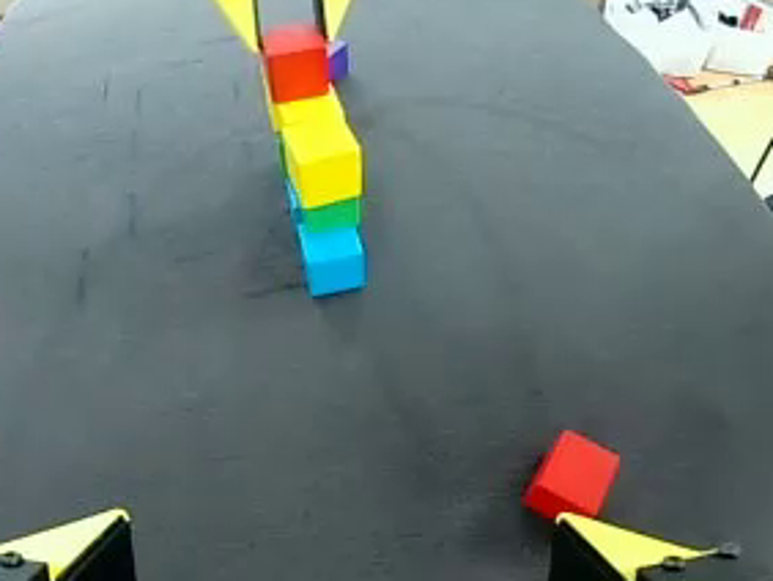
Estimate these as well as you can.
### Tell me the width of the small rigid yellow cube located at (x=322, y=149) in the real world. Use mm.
34 mm

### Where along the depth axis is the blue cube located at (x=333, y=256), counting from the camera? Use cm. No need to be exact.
30 cm

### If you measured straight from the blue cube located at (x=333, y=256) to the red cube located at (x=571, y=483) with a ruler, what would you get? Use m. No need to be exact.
0.16 m

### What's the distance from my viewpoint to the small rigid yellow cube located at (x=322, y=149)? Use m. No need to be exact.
0.26 m

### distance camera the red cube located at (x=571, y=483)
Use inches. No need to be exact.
9 in

